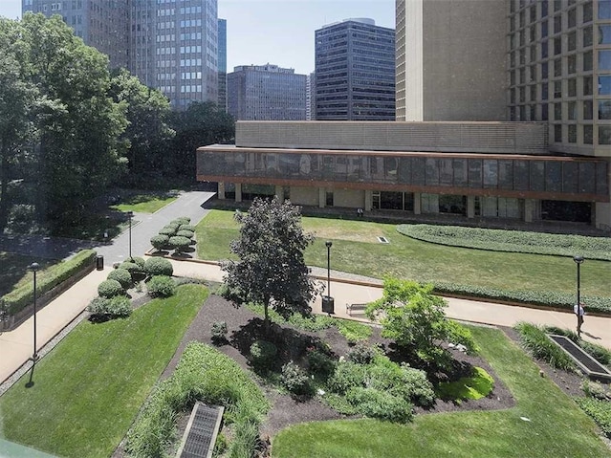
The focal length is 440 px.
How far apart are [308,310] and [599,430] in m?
8.98

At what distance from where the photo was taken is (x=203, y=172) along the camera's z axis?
43364 mm

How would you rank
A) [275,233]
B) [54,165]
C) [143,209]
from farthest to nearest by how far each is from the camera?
[143,209]
[54,165]
[275,233]

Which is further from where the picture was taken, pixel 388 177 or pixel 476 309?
pixel 388 177

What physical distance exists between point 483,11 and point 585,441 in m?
44.3

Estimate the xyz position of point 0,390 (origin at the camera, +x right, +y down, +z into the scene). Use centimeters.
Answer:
(-904, 479, 1308)

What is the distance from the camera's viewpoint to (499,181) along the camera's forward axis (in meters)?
36.4

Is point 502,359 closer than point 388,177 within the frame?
Yes

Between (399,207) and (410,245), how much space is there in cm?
1091

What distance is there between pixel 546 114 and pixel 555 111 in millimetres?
1131

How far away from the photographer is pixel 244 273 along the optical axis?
614 inches

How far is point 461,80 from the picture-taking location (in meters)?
45.5

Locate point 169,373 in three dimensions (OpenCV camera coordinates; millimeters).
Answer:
(-4235, 4503, 13777)

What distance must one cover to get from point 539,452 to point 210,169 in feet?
123

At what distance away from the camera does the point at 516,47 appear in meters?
42.5

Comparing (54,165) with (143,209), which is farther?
(143,209)

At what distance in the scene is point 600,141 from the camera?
32.4 meters

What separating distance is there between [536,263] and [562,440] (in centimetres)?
1698

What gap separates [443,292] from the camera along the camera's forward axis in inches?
864

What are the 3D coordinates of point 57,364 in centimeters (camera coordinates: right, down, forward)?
(-817, 448, 1456)

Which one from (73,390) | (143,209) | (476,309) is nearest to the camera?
(73,390)

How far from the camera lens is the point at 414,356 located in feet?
50.6

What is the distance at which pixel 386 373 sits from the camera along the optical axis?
13.9 metres
